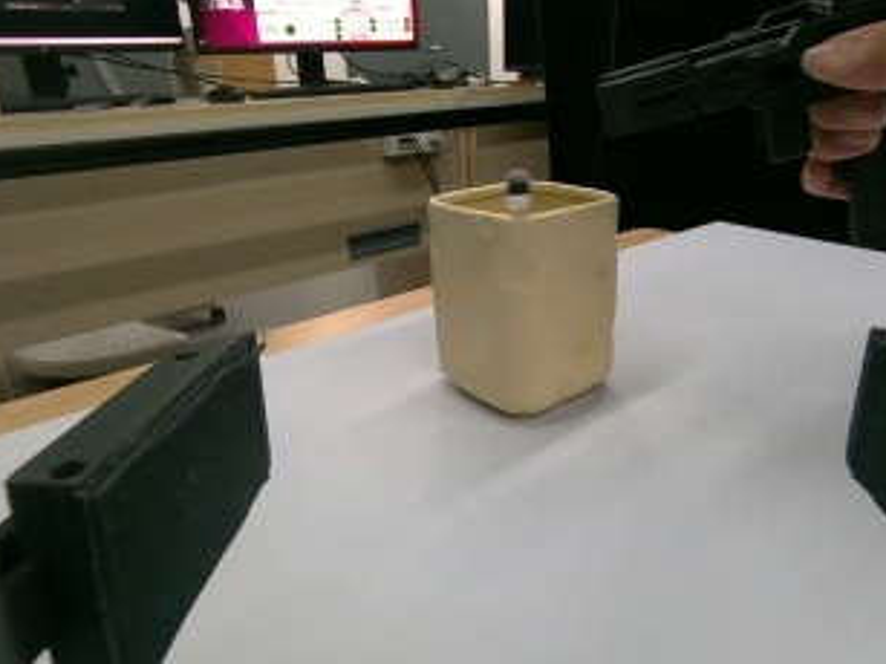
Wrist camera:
1. How wide is the cream square cup, so I know how far to open the claw (cm)? Return JSON.
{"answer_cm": 9.7}
2. What is the distance between the camera and the cream square cup (cm)? Return JSON.
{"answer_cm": 29.3}
